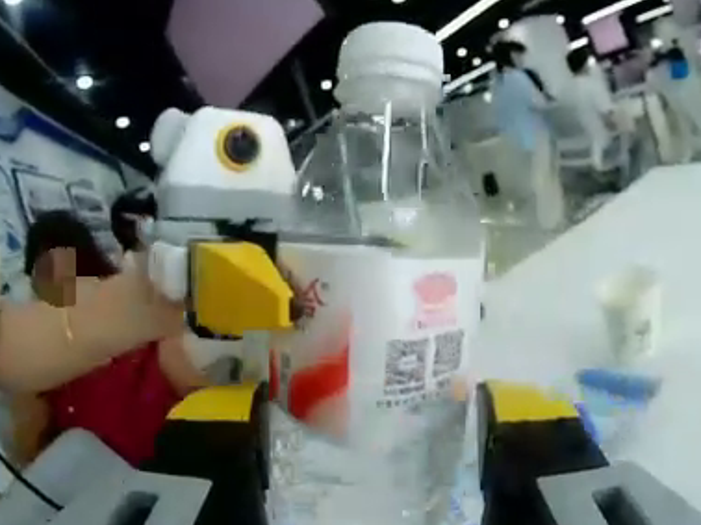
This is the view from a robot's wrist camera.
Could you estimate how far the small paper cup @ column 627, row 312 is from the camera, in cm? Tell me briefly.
The range from the camera to the small paper cup @ column 627, row 312 is 30.3 centimetres.
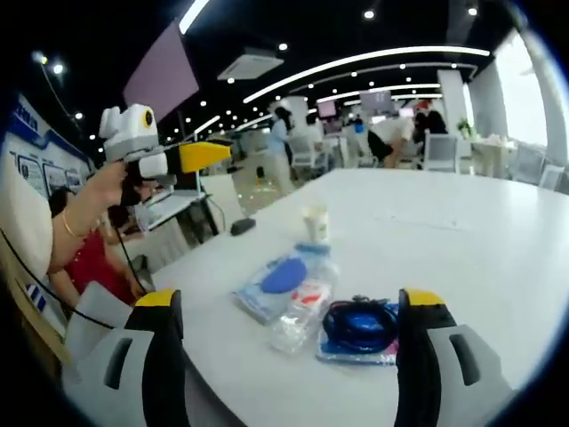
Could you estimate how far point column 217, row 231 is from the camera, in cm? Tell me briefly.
The range from the camera to point column 217, row 231 is 95.6 centimetres.
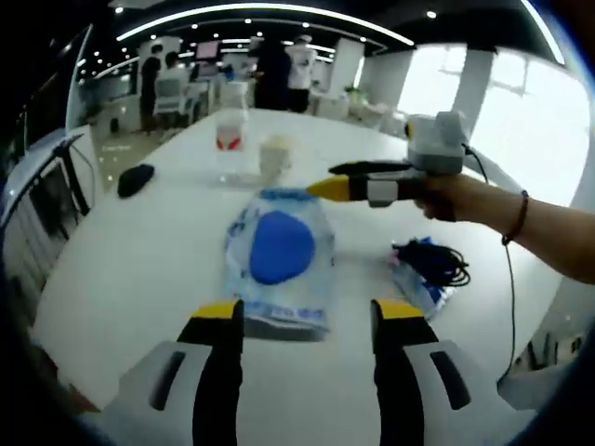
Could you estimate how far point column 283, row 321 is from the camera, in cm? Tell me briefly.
The range from the camera to point column 283, row 321 is 15.3 centimetres.
